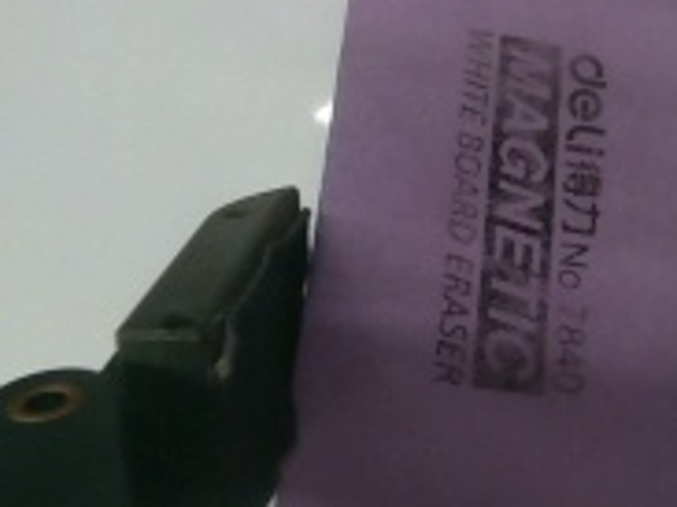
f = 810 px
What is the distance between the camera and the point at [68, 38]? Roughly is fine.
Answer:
21 cm
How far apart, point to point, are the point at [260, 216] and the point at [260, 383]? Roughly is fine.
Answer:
2 cm
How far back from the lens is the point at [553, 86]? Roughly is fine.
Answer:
9 cm
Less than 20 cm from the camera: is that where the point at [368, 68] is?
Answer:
Yes
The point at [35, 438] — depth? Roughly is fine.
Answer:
6 cm
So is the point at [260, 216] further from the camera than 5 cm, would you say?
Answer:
Yes
